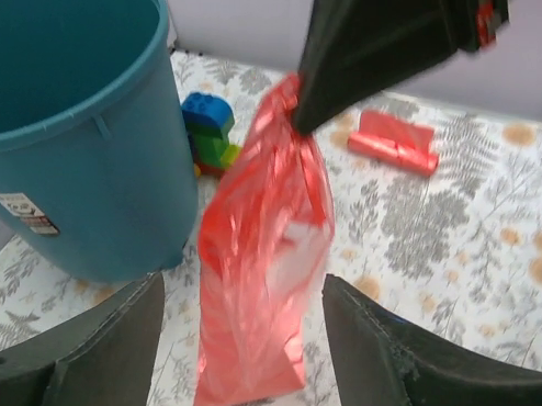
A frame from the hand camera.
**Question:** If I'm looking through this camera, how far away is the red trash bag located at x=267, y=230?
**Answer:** 0.220 metres

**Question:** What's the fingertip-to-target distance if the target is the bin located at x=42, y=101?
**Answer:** 0.446 metres

